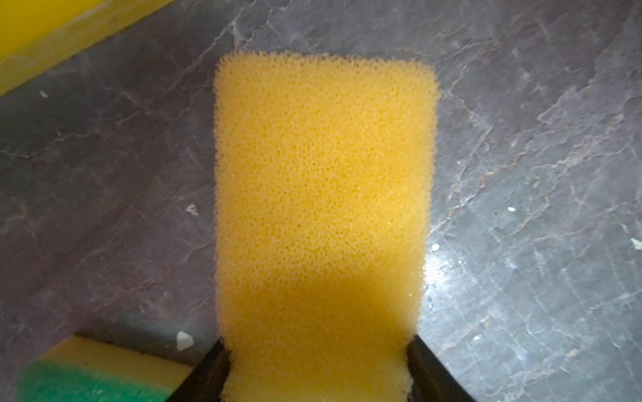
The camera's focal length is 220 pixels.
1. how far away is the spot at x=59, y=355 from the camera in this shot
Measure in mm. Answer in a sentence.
The estimated depth of the spot at x=59, y=355 from the camera is 98 millimetres.
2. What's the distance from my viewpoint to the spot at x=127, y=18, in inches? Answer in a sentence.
Looking through the camera, the spot at x=127, y=18 is about 3.7 inches away.
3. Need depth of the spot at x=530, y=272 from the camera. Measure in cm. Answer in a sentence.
The spot at x=530, y=272 sits 10.6 centimetres from the camera.
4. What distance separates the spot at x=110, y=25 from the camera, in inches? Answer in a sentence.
The spot at x=110, y=25 is at a depth of 3.7 inches.
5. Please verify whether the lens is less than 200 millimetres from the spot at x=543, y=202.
Yes.
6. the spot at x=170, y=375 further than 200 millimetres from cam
No.
